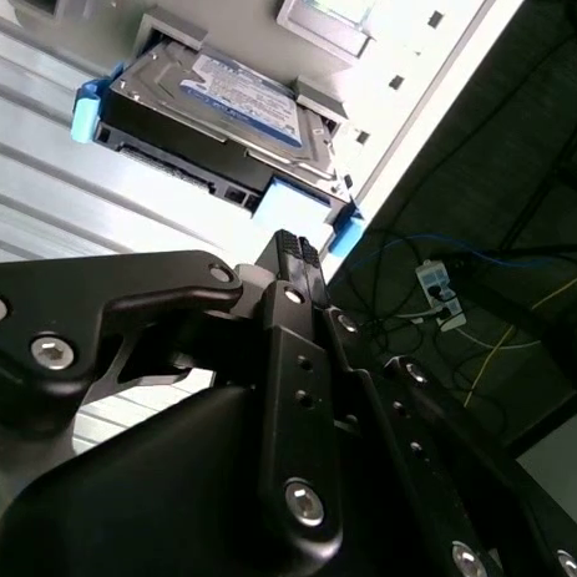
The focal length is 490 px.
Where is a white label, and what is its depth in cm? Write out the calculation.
Pixel: (232, 87)
Edge pixels: (194, 69), (298, 122)
Size in pixels = sqrt((298 - 194)^2 + (122 - 69)^2) = 117 px
True size ≈ 5.8 cm
Distance from the camera = focal length * true size / size in pixels = 490 * 5.8 / 117 = 24.3 cm
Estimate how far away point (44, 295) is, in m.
0.081
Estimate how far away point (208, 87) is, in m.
0.227
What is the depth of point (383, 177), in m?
0.352
